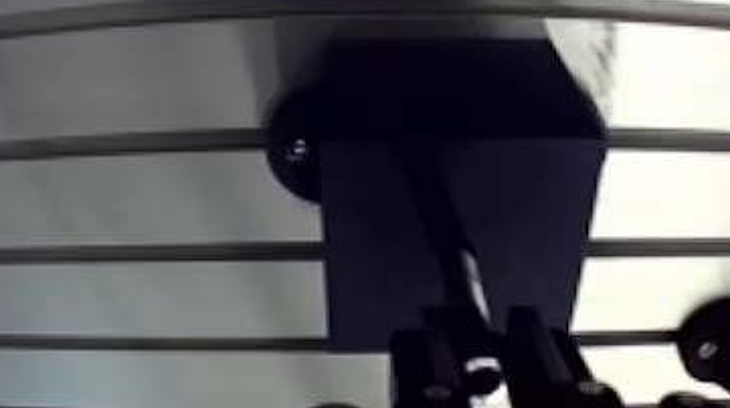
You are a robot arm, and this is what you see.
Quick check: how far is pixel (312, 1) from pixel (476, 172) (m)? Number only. 0.088
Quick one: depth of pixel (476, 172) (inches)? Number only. 7.8
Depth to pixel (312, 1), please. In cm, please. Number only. 24.6
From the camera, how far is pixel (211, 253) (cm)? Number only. 30.2
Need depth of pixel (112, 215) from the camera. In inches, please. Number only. 11.4
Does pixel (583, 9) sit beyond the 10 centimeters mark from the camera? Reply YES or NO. YES.
